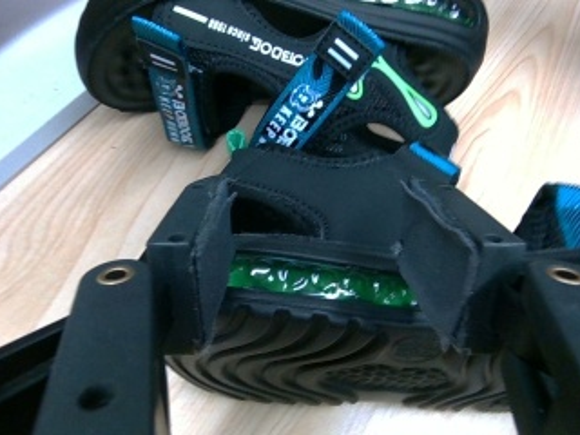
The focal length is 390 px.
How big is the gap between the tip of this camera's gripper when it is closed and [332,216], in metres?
0.013

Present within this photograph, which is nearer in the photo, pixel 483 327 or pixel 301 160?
pixel 483 327

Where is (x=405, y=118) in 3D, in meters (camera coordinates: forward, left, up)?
(0.158, -0.046, 0.040)

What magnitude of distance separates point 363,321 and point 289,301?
0.061 feet

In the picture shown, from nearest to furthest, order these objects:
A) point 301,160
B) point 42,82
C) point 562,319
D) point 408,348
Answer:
point 562,319
point 408,348
point 301,160
point 42,82

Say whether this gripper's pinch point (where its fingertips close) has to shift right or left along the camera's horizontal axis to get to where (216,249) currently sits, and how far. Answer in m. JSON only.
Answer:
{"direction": "left", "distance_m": 0.027}

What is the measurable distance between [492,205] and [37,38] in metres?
0.267

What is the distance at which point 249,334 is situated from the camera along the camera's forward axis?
100mm

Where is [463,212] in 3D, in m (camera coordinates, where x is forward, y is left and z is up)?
(0.086, -0.038, 0.001)

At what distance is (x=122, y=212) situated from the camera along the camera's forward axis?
0.187 metres

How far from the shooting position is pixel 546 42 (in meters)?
0.265

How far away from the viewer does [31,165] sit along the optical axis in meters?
0.196

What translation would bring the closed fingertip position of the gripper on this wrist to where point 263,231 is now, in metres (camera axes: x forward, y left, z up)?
(0.013, 0.019, -0.002)

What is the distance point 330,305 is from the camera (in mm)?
97

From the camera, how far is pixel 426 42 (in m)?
0.163

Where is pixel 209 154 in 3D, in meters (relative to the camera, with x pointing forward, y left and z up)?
(0.206, 0.042, 0.033)

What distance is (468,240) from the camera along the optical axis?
77 millimetres

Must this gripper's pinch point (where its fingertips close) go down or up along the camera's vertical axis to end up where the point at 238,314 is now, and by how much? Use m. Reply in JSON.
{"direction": "down", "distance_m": 0.022}

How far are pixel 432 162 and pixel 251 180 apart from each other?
0.197 ft

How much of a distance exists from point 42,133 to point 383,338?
0.189 metres

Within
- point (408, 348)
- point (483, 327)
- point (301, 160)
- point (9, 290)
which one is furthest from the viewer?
point (9, 290)

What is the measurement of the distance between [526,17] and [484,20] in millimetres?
143

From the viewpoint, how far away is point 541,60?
0.256 meters

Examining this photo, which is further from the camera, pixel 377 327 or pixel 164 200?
pixel 164 200

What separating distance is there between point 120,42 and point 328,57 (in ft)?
0.292

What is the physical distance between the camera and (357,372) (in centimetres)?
11.4

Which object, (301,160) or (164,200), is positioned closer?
(301,160)
